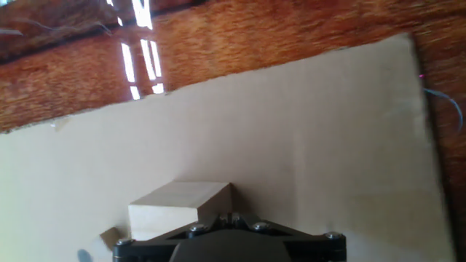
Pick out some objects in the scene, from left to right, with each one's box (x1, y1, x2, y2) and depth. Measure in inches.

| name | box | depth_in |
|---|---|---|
| cardboard sheet | [0, 35, 453, 262] | 9.4 |
| wooden block | [129, 182, 232, 240] | 8.4 |

